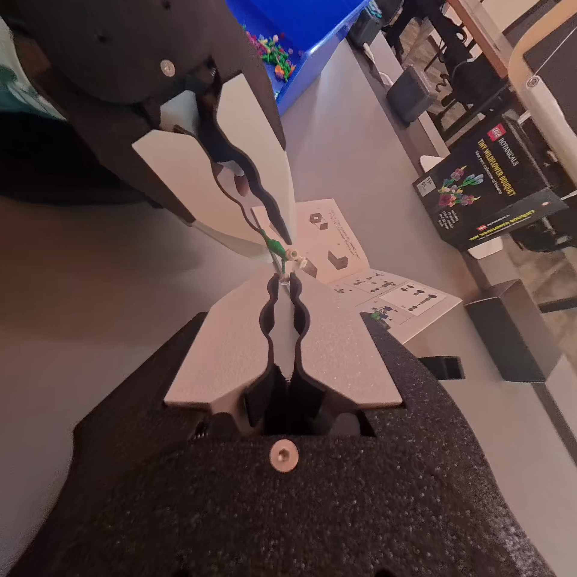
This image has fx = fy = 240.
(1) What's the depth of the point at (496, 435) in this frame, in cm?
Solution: 30.4
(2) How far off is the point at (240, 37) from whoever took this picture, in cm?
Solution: 11.8
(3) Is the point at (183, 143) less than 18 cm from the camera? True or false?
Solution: True.
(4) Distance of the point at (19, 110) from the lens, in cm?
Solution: 15.7
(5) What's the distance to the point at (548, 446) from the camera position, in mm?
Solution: 350
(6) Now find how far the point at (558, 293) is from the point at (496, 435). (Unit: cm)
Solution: 360.0
